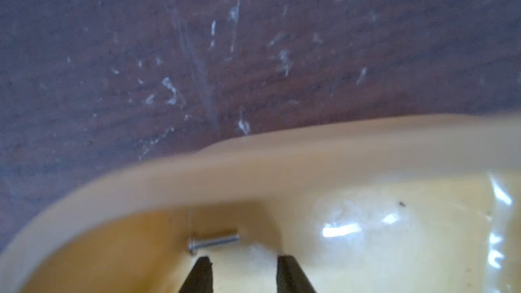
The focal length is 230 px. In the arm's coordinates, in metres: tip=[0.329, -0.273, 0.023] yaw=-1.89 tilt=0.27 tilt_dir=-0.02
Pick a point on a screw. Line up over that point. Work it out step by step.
Screw: pixel (212, 243)
Where the gripper would land: (243, 251)
Gap right in the image ≈ -0.014 m
Gap up in the image ≈ 0.003 m
Image right, in the arm's axes = (cos(yaw), sin(yaw)) = (cos(-1.89), sin(-1.89)) = (-0.314, -0.949)
Image up, in the arm's axes = (-sin(yaw), cos(yaw)) = (0.949, -0.314)
Move = gap right · image right + gap up · image up = -0.014 · (-0.314, -0.949) + 0.003 · (0.949, -0.314) = (0.007, 0.012) m
Goal = tip + move = (0.329, -0.273) + (0.007, 0.012) = (0.336, -0.261) m
Length of the move = √(0.007² + 0.012²) = 0.014 m
Lined up already (within 0.02 m)? 0.014 < 0.02, so yes
